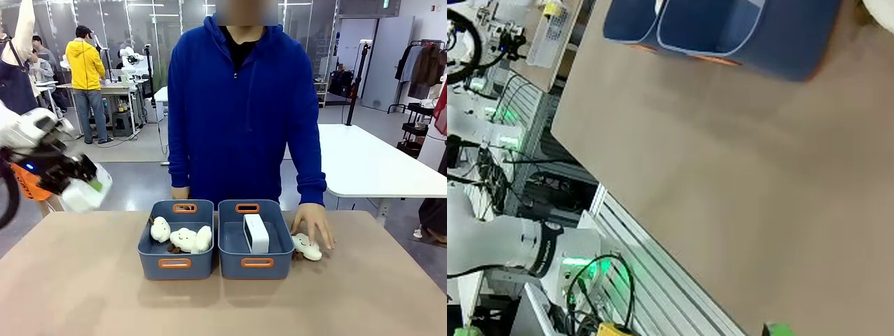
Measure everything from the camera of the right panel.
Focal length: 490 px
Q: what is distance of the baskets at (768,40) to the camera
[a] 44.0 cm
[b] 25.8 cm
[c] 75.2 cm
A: a
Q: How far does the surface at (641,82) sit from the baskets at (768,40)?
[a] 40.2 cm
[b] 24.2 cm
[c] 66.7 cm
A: a
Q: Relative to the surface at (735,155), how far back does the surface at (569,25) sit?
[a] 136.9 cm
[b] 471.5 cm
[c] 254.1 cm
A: a
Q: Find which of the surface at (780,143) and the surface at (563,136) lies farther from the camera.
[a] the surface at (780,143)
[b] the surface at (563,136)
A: b
